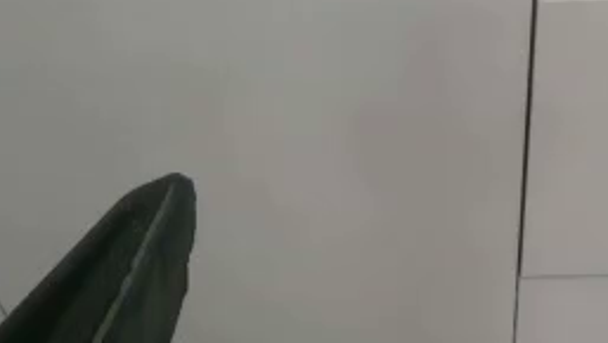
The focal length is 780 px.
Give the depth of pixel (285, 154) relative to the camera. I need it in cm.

55.5

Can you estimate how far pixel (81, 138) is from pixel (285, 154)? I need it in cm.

14.0

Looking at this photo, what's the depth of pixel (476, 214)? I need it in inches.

22.4

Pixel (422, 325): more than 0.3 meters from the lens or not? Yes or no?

Yes

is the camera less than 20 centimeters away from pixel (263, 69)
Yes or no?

No

